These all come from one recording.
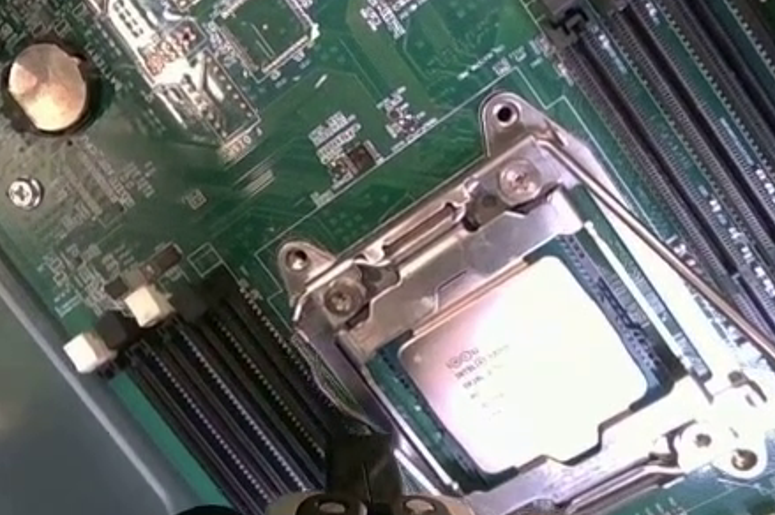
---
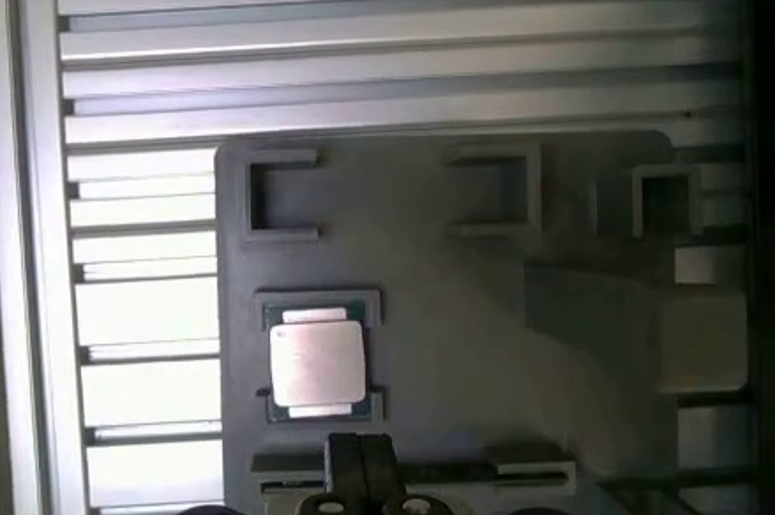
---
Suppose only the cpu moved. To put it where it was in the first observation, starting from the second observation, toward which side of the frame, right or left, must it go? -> right
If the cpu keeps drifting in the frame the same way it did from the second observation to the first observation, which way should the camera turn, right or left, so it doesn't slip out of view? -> right
